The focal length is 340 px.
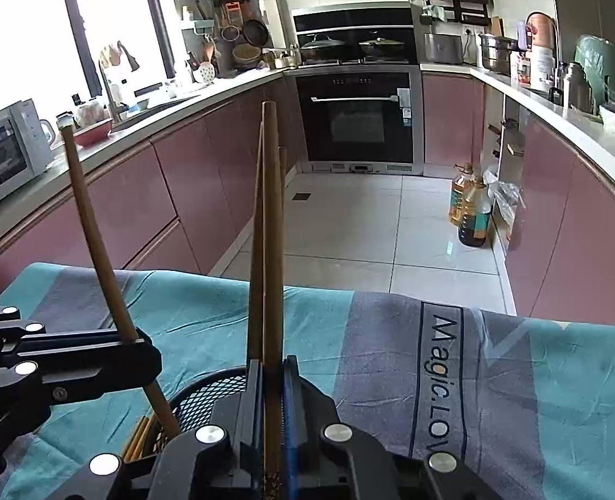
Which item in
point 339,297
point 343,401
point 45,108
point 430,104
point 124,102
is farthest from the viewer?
point 430,104

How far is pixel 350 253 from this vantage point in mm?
1587

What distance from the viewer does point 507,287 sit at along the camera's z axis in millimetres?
1185

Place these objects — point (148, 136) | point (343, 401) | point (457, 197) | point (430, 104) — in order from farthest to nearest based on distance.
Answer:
1. point (430, 104)
2. point (457, 197)
3. point (148, 136)
4. point (343, 401)

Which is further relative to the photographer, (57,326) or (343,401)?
(57,326)

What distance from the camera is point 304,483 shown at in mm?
61

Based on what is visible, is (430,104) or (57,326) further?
(430,104)

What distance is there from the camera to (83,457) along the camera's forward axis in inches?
7.32

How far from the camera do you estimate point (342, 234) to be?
1721 millimetres

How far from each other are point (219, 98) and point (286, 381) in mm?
1512

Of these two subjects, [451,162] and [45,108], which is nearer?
[45,108]

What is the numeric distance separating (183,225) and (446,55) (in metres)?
1.874

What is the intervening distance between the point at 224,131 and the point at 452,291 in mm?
1213

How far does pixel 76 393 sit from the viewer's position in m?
0.076

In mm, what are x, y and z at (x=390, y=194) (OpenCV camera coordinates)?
(512, -346, 2033)

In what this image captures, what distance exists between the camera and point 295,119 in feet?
7.222

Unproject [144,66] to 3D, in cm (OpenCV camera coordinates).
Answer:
(-96.5, -118.0, 171.0)

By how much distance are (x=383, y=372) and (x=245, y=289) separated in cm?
15.4

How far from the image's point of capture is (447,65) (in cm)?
174.9

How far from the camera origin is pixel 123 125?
45.64 inches

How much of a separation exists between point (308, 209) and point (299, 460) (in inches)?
76.14

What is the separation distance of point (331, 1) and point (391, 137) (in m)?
1.181

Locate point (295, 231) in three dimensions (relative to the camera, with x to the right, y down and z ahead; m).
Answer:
(-0.061, -0.098, 1.798)
